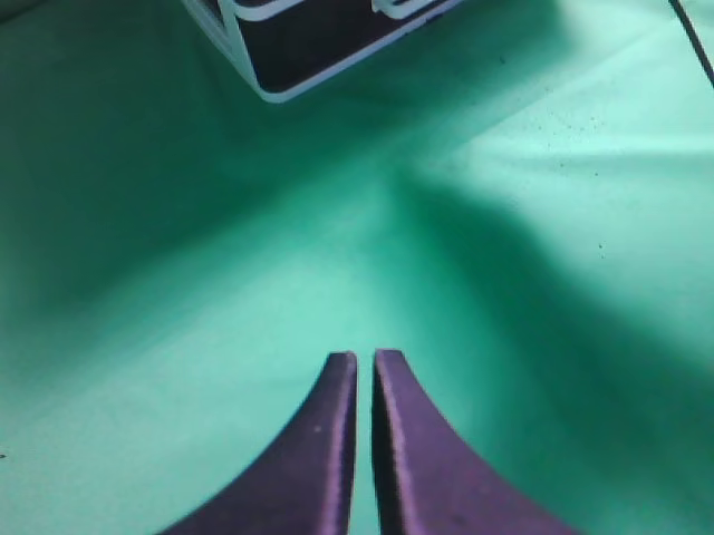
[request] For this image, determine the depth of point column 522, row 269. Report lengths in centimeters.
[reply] ~43 cm.
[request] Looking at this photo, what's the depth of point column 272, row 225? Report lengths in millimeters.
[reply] ~457 mm.
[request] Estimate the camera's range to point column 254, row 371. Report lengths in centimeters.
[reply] ~40 cm.
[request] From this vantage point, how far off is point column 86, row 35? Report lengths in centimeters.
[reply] ~57 cm.
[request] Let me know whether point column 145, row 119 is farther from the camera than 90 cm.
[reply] No.
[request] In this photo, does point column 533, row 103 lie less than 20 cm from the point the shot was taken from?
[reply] No.
